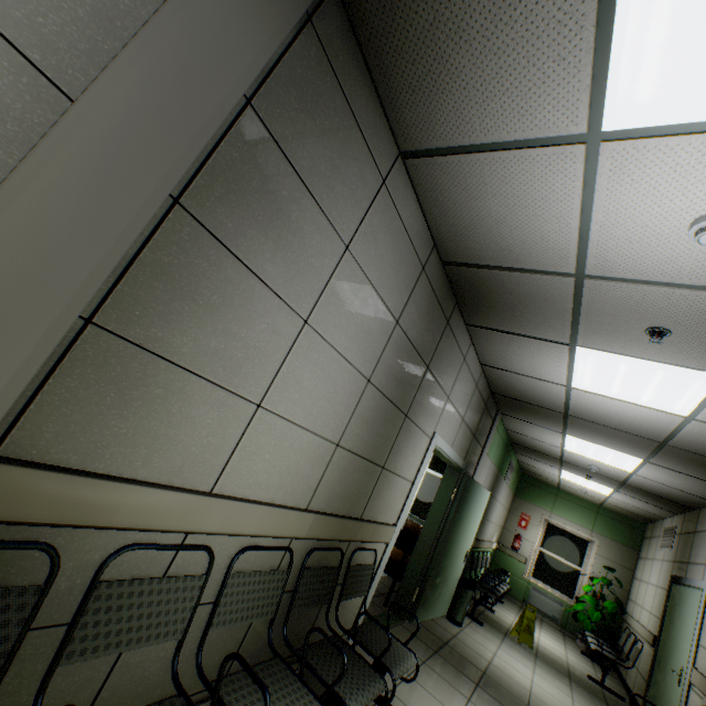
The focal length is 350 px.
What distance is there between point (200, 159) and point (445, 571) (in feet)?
19.1

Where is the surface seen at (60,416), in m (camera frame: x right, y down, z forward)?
(-0.91, 0.20, 1.10)

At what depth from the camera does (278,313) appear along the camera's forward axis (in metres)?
1.69

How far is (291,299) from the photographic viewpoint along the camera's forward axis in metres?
1.73

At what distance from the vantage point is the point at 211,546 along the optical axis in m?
1.71

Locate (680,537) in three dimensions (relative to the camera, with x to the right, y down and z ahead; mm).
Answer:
(5769, 3259, 6227)

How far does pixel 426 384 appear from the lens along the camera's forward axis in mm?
3305

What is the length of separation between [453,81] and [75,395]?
77.8 inches

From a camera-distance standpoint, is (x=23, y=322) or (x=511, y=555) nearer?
(x=23, y=322)

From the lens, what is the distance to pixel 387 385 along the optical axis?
272 cm

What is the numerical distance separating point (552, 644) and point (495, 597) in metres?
2.04

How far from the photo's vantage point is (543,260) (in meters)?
2.36

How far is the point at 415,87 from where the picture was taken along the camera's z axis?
1.71 meters

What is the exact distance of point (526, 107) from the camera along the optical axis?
157 cm

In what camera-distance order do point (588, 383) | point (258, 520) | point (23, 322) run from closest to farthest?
point (23, 322)
point (258, 520)
point (588, 383)

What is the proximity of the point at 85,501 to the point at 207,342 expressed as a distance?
665 mm

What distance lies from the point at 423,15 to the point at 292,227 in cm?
99

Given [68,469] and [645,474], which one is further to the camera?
[645,474]

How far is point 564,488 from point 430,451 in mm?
8145

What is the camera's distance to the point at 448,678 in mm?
3703

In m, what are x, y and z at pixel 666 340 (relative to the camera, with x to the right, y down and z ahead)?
(2.23, -0.09, 2.50)

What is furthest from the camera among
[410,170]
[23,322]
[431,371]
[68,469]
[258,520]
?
[431,371]
